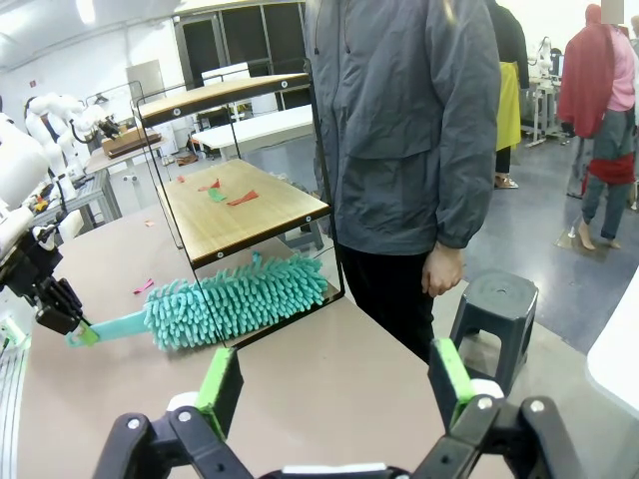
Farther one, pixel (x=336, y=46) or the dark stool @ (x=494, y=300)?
The dark stool @ (x=494, y=300)
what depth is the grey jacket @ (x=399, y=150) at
~59 centimetres
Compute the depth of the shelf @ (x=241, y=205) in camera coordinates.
~55 centimetres
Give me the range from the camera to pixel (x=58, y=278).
~78 centimetres
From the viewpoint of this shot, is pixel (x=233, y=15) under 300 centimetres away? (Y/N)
N
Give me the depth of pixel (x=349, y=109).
~62 centimetres
